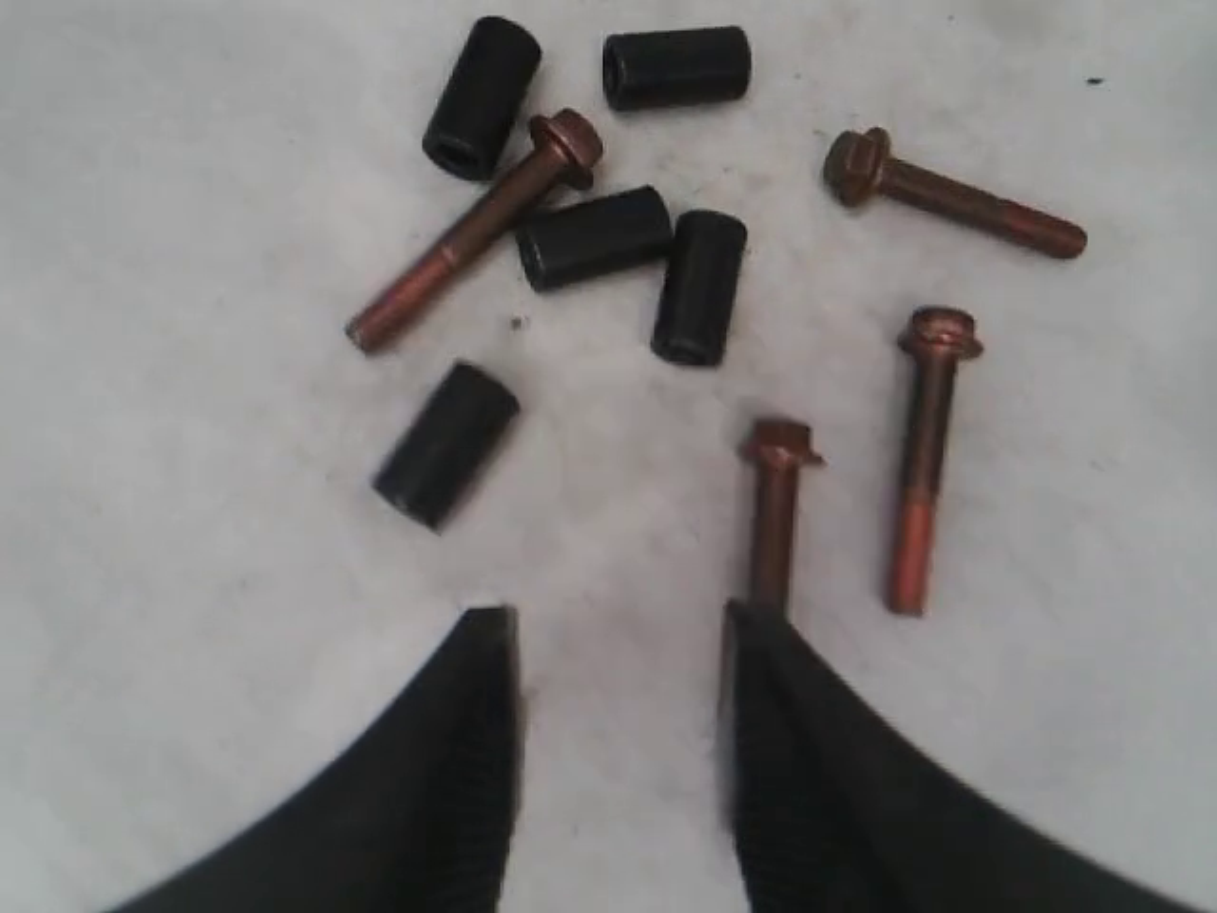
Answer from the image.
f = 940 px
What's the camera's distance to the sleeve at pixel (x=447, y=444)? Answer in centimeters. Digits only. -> 19.6
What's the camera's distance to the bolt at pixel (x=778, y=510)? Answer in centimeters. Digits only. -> 21.5
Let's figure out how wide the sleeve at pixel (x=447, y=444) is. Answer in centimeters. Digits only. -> 1.8
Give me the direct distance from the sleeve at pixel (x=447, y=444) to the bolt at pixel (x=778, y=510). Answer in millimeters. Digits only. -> 77
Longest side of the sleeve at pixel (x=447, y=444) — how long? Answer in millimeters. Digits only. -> 34
